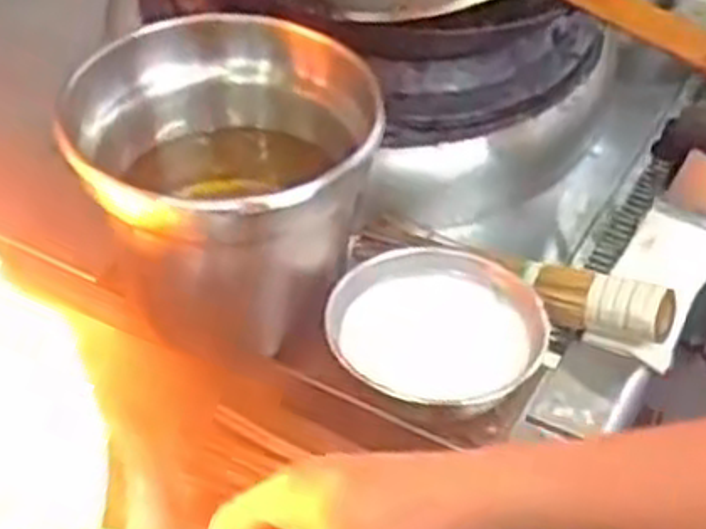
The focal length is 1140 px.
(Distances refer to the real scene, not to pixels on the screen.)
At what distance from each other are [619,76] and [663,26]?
406 mm

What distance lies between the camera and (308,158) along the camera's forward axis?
3.250ft

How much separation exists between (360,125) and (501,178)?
25.3 centimetres

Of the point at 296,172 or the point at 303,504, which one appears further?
the point at 296,172

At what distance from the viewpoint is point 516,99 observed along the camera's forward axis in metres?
1.114

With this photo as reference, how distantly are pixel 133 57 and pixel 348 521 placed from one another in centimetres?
53.4

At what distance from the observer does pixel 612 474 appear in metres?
0.475

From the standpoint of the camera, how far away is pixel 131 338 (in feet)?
3.421

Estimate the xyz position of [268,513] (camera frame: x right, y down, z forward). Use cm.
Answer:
(-4.1, 12.2, 55.4)

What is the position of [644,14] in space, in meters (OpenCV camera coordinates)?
(0.259, -0.222, 1.006)

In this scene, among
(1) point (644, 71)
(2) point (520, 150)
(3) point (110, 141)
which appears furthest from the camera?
(1) point (644, 71)

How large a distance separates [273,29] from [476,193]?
31.1cm

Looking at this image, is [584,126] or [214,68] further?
[584,126]

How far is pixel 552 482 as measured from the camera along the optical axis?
1.561 feet

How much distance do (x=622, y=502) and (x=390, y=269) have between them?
488 millimetres

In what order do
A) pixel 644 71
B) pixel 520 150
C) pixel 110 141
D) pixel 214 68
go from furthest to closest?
pixel 644 71 > pixel 520 150 > pixel 214 68 > pixel 110 141

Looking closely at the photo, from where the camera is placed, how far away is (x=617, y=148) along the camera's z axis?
1.261m

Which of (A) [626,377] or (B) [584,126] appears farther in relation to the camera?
(B) [584,126]

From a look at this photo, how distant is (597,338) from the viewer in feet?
3.147

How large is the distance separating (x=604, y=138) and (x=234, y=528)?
0.801m

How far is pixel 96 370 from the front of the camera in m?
1.045

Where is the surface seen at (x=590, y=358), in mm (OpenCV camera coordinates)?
(203, 80, 956)

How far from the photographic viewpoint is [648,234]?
1.031 metres
